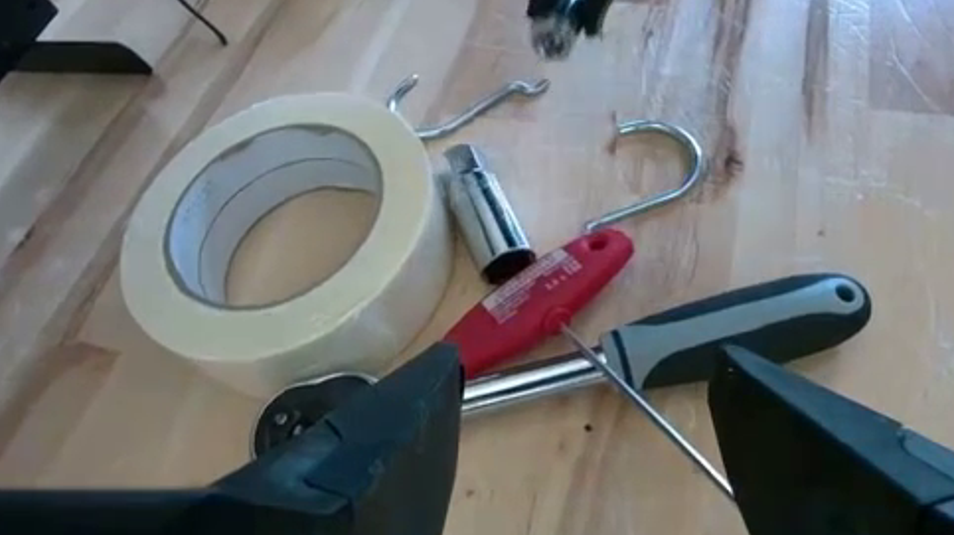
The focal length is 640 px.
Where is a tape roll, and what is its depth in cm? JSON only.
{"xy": [305, 143], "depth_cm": 25.3}
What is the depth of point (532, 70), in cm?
29.4
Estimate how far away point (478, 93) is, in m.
0.292
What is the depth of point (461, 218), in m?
0.242
